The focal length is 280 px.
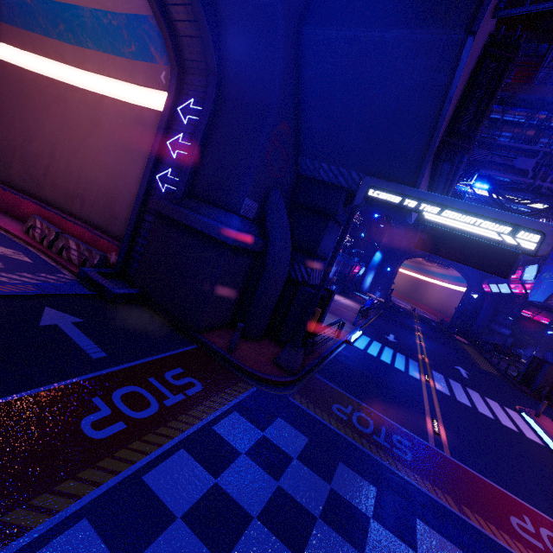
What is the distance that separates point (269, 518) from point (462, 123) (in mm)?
11893

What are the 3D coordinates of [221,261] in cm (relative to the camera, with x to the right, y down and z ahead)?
(-192, -53, 966)

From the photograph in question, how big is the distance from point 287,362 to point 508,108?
23.2m

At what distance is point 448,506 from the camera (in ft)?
22.2

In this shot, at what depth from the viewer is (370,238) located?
5622 centimetres

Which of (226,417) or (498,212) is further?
(498,212)

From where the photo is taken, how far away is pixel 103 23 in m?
11.9

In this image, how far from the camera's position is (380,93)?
8648 millimetres

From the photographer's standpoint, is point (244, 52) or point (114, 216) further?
point (114, 216)

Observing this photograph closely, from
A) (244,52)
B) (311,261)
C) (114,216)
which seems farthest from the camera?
(114,216)

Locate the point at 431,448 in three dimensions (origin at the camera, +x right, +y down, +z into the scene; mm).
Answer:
(5092, 5631, 9078)

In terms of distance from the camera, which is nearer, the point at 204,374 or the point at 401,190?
the point at 204,374

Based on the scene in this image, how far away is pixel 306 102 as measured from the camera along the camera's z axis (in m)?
10.2

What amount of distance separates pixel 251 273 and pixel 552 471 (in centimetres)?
1425

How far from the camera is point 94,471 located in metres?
4.46

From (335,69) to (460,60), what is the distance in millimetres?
3551

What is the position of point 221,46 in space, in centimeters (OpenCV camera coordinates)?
(-191, -800, 960)

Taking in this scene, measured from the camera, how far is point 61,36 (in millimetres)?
13344

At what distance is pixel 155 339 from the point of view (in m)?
8.96

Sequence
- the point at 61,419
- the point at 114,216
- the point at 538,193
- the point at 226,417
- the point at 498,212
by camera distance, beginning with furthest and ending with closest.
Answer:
the point at 538,193 > the point at 114,216 > the point at 498,212 > the point at 226,417 > the point at 61,419

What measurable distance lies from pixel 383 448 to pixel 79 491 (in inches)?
292

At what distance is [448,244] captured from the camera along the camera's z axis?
811 cm

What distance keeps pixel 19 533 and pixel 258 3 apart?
1244cm
